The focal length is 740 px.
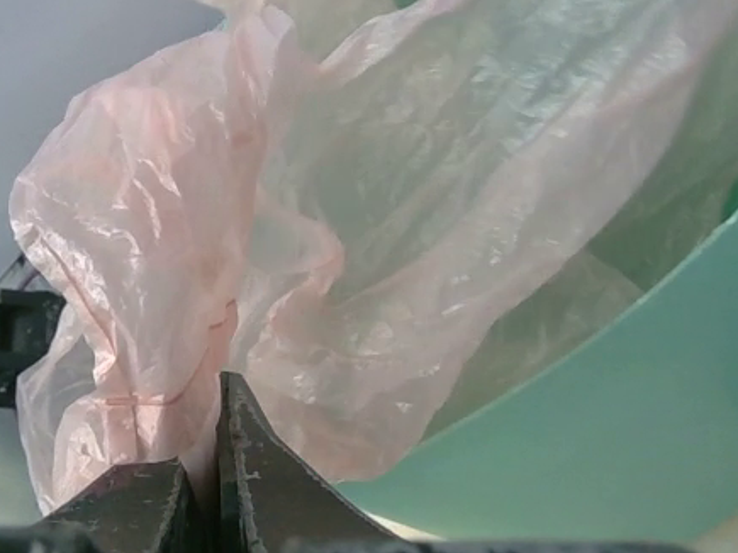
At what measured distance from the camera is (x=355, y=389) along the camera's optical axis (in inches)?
7.07

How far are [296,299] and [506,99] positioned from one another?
0.085 metres

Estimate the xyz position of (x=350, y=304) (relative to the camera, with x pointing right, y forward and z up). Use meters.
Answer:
(-0.005, 0.183, -0.007)

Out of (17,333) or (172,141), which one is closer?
(172,141)

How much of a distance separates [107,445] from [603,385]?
0.493ft

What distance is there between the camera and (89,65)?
0.741 m

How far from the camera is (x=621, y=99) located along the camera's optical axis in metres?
0.206

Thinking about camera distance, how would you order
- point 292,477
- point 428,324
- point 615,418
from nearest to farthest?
point 292,477, point 428,324, point 615,418

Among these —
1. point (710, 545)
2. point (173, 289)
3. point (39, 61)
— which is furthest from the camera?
point (39, 61)

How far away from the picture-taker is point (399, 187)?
20.0cm

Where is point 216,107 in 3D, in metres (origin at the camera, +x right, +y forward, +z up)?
(-0.027, 0.127, 0.030)

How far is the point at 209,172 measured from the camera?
0.400 ft

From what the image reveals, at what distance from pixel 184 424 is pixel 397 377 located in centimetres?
8.5

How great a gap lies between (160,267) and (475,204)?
0.358 feet

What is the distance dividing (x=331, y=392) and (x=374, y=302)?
0.99 inches

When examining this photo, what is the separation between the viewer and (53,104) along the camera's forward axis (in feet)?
2.424

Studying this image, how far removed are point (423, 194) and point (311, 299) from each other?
4.7cm

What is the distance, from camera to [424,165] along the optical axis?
0.202m

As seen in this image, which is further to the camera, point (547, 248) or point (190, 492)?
point (547, 248)

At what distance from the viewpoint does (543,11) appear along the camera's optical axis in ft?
0.686

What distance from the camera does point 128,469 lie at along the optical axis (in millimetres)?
91

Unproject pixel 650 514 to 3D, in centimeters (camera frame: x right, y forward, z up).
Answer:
(10.7, 30.4, -9.2)

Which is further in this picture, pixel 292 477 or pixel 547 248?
pixel 547 248
